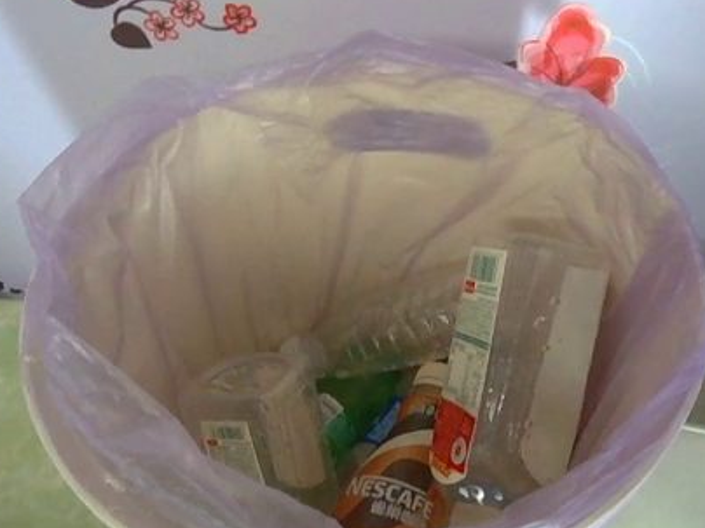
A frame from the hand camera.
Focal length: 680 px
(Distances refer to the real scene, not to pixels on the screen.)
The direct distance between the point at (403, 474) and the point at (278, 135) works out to 19 centimeters.
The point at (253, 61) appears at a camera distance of 48 centimeters.
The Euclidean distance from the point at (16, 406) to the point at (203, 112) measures 39 centimeters.
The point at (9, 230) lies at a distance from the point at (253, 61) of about 30 centimeters.
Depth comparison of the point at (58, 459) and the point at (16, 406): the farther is the point at (16, 406).
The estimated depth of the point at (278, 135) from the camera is 36 centimeters.
